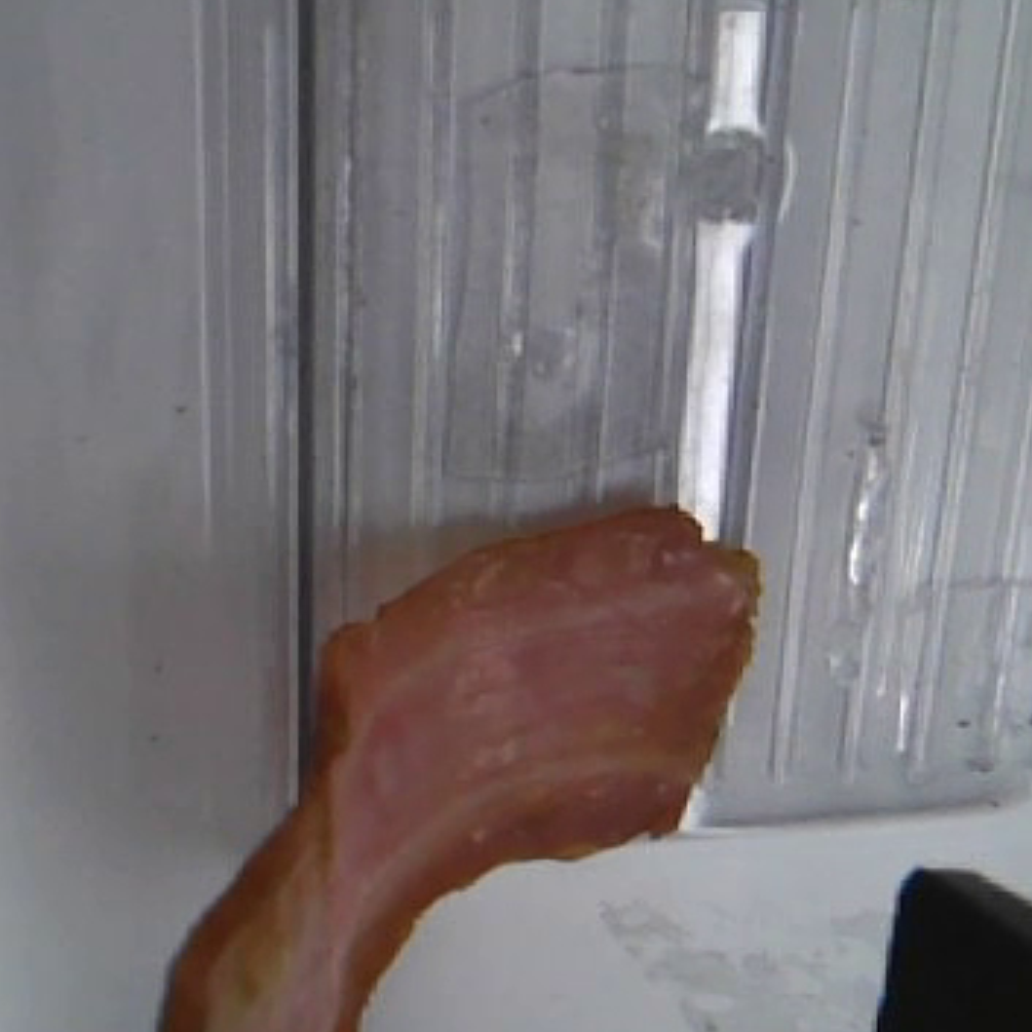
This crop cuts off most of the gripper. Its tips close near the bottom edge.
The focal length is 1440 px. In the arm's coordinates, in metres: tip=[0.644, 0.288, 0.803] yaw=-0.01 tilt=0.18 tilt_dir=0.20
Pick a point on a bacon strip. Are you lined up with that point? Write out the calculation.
Bacon strip: at (527, 708)
Spot straight below the gripper: (302, 960)
Error right in the picture ≈ 0.043 m
Error up in the picture ≈ -0.007 m (as if seen from straight overhead; perspective puts the point's pixel above the landing spot)
Picture right, in the arm's axes = (cos(yaw), sin(yaw)) = (cos(-0.01), sin(-0.01)) = (1.000, -0.010)
Picture up, in the arm's axes = (-sin(yaw), cos(yaw)) = (0.010, 1.000)
Move = error right × picture right + error up × picture up = 0.043 × (1.000, -0.010) + (-0.007) × (0.010, 1.000) = (0.043, -0.007) m
Target = tip + move = (0.644, 0.288) + (0.043, -0.007) = (0.687, 0.281) m
Distance to move = √(0.043² + (-0.007)²) = 0.044 m
Lined up (within 0.02 m)? 0.044 ≥ 0.02, so no
